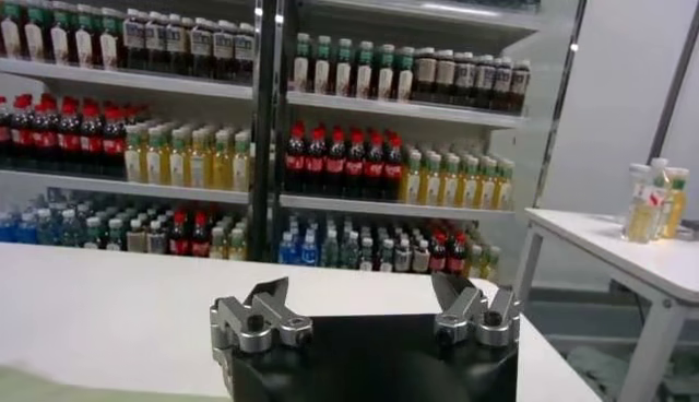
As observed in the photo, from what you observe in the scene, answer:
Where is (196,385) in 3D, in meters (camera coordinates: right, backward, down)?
(-0.149, -0.340, 0.170)

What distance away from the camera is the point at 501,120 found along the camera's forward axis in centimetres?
131.4

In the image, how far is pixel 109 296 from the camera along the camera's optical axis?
454 mm

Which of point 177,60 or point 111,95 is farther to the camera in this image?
point 111,95

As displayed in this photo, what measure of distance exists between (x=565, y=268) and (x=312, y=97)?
1916 millimetres

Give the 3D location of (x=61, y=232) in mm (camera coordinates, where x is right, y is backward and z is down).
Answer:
(-1031, -1266, 94)

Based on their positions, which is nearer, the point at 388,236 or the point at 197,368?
the point at 197,368

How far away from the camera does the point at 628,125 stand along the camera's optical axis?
1956 mm

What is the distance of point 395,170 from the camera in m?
1.327

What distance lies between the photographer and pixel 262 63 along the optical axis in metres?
1.102

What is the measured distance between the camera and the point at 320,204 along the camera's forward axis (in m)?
1.290

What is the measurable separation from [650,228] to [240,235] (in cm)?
126.4

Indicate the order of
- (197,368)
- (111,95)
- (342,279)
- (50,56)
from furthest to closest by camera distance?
1. (111,95)
2. (50,56)
3. (342,279)
4. (197,368)

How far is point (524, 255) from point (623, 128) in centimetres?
128.6

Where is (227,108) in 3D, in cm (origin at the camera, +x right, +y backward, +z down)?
(-52.4, -150.2, -40.3)

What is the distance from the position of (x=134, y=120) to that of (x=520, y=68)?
4.600 ft

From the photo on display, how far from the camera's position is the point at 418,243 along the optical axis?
1.410 metres

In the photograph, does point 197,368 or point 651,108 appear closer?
point 197,368

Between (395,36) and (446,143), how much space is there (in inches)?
20.00

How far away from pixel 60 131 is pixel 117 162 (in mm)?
190

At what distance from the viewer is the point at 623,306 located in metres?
2.323

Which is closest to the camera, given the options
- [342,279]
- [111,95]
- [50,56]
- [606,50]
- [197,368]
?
[197,368]

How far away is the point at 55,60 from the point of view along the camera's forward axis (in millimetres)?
1187
